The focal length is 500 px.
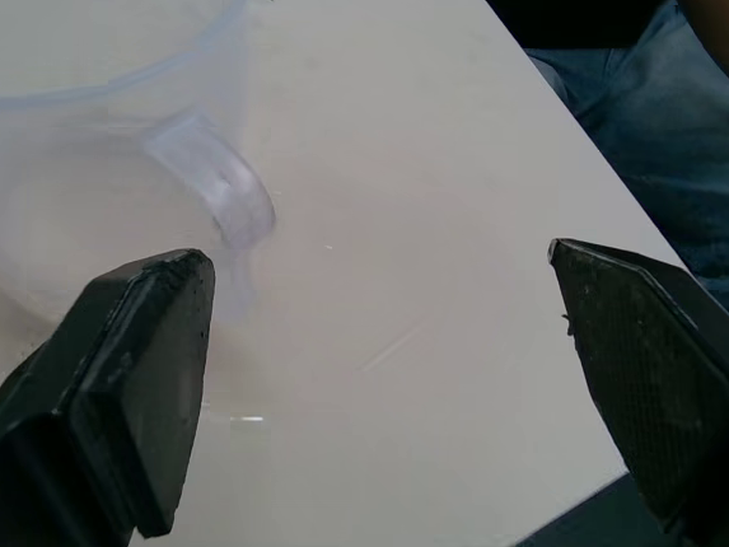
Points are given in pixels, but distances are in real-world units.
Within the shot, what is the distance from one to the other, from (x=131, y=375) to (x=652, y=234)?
25.2cm

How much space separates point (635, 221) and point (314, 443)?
0.19m

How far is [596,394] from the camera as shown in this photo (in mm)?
85

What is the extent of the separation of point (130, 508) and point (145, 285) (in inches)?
1.18

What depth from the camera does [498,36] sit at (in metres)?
0.30

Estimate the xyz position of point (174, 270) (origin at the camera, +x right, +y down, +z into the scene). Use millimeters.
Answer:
(-31, -1, 80)

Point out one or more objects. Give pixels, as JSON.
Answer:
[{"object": "table", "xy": [430, 220]}, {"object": "cup", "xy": [87, 129]}]

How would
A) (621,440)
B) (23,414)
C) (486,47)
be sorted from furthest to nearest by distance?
1. (486,47)
2. (621,440)
3. (23,414)

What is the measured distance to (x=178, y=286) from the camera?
77 millimetres

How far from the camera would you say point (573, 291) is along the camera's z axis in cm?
9.3

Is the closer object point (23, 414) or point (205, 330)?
point (23, 414)

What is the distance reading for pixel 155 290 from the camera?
7.2cm

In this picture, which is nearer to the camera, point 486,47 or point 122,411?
point 122,411

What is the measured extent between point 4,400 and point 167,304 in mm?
23

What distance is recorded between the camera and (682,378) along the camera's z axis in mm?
63

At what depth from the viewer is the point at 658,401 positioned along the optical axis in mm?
68

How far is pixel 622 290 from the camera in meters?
0.07

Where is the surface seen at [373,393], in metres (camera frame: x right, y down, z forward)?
(0.003, 0.041, 0.169)
